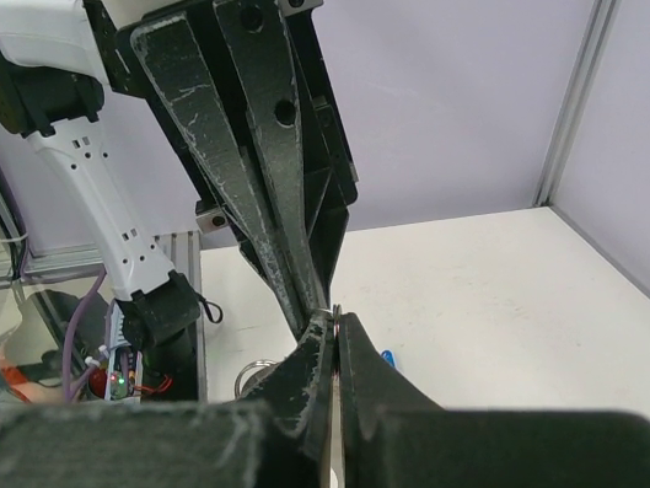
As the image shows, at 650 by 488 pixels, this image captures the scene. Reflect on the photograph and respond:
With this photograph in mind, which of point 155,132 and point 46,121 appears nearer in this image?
point 46,121

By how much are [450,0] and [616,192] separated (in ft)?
1.45

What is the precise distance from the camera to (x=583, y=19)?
0.82m

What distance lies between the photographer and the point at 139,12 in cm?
16.6

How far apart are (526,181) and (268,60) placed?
0.95 meters

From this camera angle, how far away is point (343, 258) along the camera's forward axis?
0.83 metres

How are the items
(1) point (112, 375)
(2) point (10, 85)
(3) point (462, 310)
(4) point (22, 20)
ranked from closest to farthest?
1. (4) point (22, 20)
2. (2) point (10, 85)
3. (1) point (112, 375)
4. (3) point (462, 310)

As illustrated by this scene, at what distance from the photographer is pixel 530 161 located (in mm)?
972

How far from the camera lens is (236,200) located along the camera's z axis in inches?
6.61

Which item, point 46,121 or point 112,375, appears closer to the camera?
point 46,121

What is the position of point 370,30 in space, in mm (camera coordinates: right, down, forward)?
(72, -332, 755)

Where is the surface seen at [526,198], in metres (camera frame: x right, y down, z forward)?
(0.439, -0.099, 1.028)

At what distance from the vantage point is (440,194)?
38.16 inches

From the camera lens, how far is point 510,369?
633mm

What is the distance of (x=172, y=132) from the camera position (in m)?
0.19

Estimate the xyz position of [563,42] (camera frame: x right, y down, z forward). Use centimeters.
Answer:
(42.0, -35.4, 83.6)

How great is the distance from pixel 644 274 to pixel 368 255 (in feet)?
1.55

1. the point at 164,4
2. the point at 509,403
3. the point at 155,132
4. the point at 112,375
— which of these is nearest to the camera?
the point at 164,4

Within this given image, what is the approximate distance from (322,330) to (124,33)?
0.12 meters

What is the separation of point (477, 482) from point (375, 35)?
31.88 inches

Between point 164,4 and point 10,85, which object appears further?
point 10,85

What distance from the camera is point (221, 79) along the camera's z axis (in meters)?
0.17
